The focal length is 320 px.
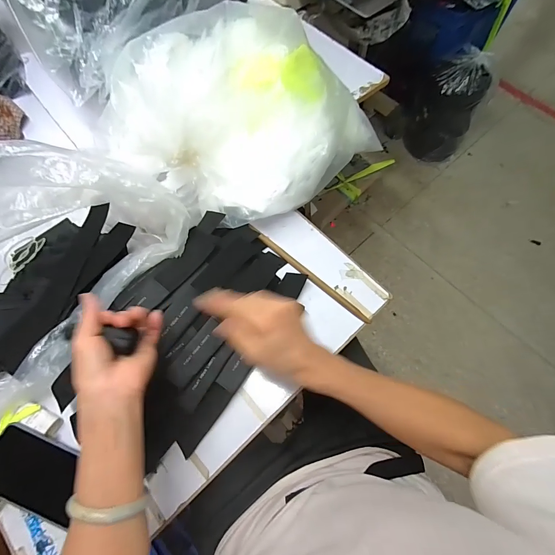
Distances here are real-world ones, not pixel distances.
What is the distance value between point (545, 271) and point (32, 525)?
173.7 cm

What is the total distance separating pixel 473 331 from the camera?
114.6cm

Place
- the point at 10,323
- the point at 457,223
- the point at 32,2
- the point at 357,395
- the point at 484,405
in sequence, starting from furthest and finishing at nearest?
the point at 457,223
the point at 484,405
the point at 32,2
the point at 10,323
the point at 357,395

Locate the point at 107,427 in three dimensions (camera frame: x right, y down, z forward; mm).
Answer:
(-159, 139, 294)

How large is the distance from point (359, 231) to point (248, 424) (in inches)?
43.35

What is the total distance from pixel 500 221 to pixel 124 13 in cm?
158.2

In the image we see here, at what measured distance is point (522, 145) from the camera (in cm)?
144.4

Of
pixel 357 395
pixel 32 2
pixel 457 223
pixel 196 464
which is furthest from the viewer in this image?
pixel 457 223

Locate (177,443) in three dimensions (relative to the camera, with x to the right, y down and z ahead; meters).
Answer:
(-0.139, 0.228, 0.436)

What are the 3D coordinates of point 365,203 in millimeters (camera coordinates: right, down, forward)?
(417, -353, 1506)

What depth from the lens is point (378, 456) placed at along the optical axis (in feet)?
1.471

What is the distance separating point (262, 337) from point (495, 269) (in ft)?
4.830

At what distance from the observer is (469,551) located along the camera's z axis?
0.183m

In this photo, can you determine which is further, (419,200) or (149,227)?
(419,200)

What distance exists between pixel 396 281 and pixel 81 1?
3.902 ft

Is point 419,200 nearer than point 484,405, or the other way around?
point 484,405

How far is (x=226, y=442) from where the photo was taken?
44.3 centimetres

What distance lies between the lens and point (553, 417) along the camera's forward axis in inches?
44.72

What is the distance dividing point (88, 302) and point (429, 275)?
4.082 ft

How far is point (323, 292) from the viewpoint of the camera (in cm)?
52.2

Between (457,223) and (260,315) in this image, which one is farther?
(457,223)

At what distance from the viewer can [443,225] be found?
5.035ft

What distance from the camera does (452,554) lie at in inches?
7.31
